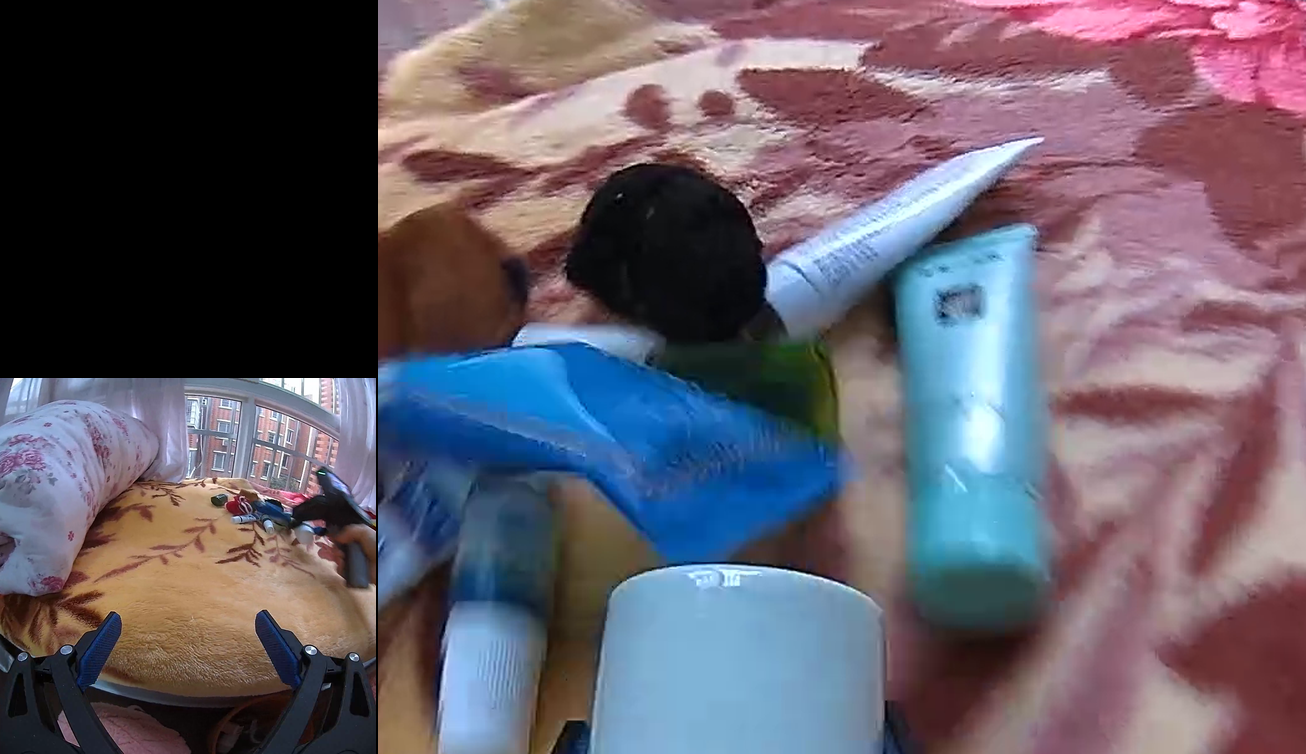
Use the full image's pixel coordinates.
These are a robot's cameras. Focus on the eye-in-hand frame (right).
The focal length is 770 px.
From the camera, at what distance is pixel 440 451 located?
0.138 metres

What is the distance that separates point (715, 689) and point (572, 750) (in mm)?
27

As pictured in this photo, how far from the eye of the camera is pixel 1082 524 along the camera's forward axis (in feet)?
0.547

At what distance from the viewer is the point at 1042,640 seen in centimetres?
14.9

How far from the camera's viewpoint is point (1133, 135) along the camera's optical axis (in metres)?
0.274

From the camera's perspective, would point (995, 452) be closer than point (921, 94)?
Yes

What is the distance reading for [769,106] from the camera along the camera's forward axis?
291mm

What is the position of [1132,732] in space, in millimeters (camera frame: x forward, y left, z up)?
(135, -61, -68)

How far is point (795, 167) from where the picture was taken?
0.264 m

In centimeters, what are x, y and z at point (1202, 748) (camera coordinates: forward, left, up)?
(13.2, -7.7, -7.1)

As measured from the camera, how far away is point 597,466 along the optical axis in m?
0.129

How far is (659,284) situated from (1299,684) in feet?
0.577

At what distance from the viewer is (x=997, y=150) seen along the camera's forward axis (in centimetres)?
23.9

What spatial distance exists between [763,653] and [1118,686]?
90 mm

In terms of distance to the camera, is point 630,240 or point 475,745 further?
point 630,240

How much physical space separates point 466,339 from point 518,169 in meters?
0.116

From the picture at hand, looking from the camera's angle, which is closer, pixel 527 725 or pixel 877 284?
pixel 527 725
